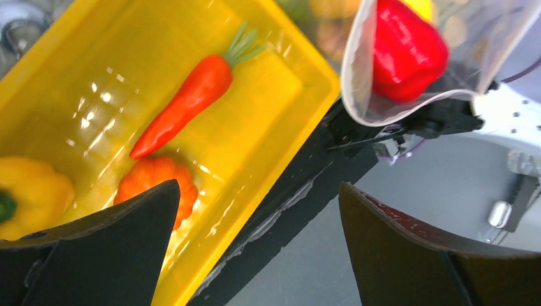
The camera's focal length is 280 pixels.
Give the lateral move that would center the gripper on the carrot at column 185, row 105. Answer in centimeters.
8.3 cm left

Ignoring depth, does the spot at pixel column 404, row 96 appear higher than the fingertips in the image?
yes

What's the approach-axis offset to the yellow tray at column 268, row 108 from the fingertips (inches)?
7.8 in

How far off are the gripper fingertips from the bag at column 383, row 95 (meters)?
0.177 m

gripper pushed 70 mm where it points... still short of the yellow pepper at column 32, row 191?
no

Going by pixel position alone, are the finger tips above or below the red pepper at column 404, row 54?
below

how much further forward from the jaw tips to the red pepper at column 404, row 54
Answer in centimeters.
13.7 cm

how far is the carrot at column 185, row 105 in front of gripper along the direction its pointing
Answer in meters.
0.139 m

